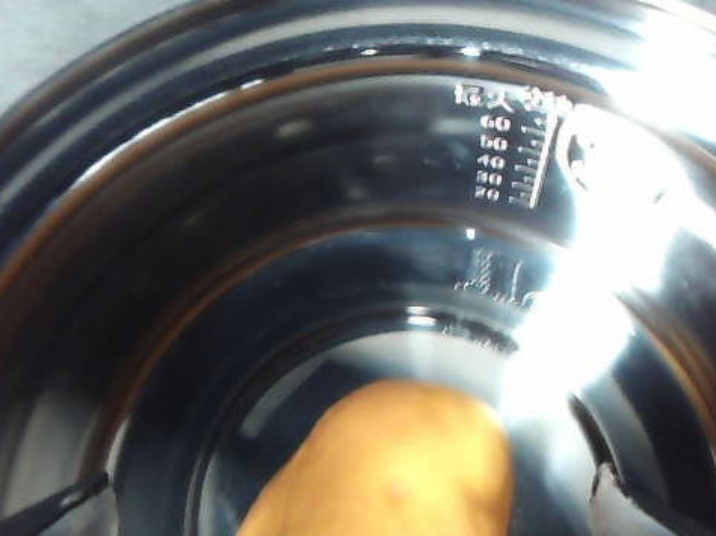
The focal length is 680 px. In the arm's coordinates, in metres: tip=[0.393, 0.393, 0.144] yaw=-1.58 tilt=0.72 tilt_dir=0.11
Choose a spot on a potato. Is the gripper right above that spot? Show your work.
Potato: pixel (373, 529)
Where the gripper would land: (361, 501)
Error right in the picture ≈ 0.003 m
Error up in the picture ≈ -0.006 m
Picture right, in the arm's axes = (cos(yaw), sin(yaw)) = (cos(-1.58), sin(-1.58)) = (-0.009, -1.000)
Picture up, in the arm's axes = (-sin(yaw), cos(yaw)) = (1.000, -0.009)
Move = error right · picture right + error up · picture up = 0.003 · (-0.009, -1.000) + (-0.006) · (1.000, -0.009) = (-0.006, -0.003) m
New position = tip + move = (0.393, 0.393) + (-0.006, -0.003) = (0.387, 0.390) m
Length of the move = √((-0.006)² + (-0.003)²) = 0.007 m
Lined up (within 0.02 m)? 0.007 < 0.02, so yes
